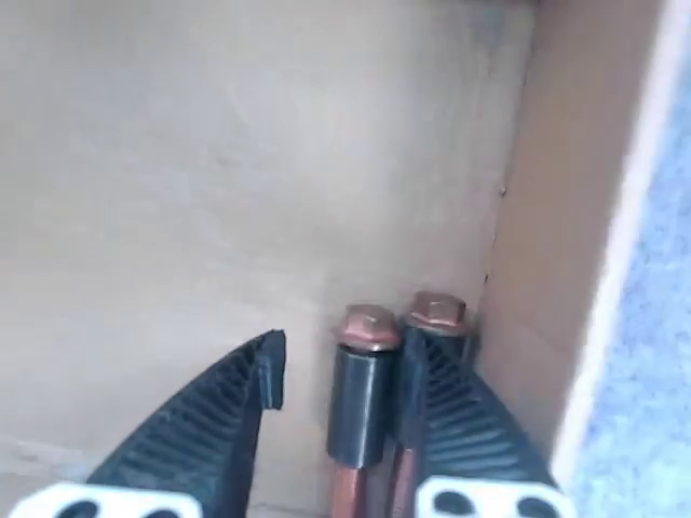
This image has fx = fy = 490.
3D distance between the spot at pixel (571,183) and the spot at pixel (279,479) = 0.130 m.
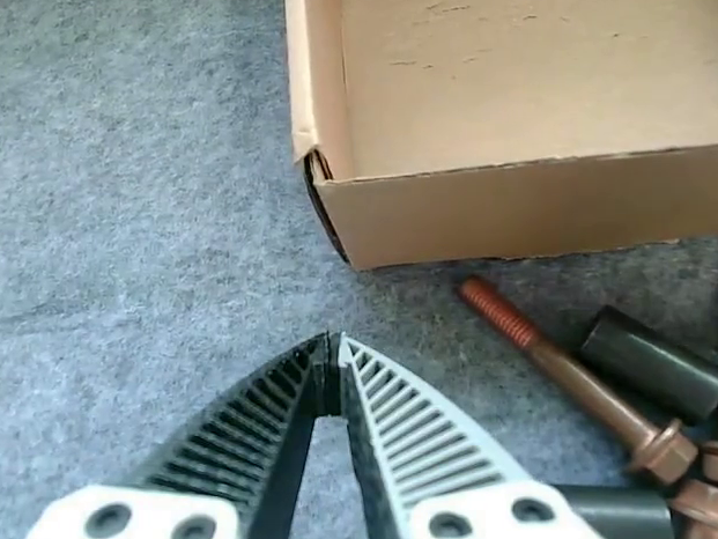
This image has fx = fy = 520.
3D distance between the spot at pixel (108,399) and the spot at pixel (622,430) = 0.145 m.
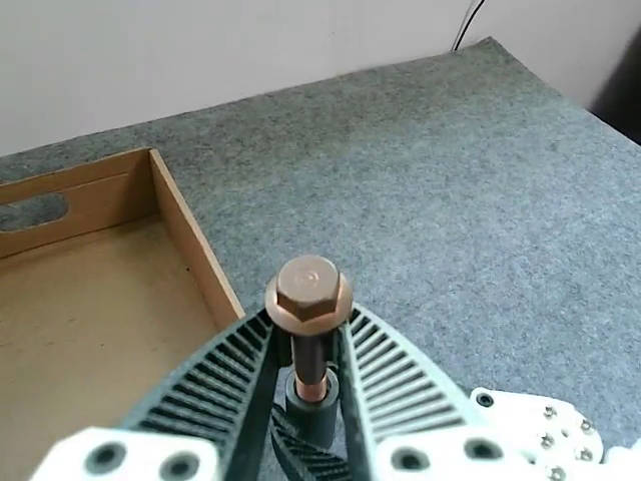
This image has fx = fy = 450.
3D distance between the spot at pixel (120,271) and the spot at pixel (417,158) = 0.300 m.
